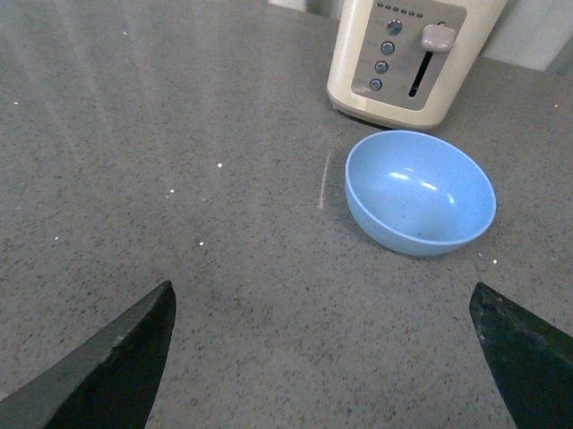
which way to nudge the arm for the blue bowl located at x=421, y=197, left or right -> I'm going with right.
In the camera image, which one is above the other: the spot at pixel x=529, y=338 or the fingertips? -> In the camera image, the fingertips are above the spot at pixel x=529, y=338.
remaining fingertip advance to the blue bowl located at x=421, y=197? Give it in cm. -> Estimated 24.8 cm.
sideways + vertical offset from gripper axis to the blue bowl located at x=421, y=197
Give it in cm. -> Shift 12.9 cm right and 9.2 cm down.
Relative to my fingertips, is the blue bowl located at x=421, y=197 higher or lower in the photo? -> In the photo, the blue bowl located at x=421, y=197 appears higher than the fingertips.
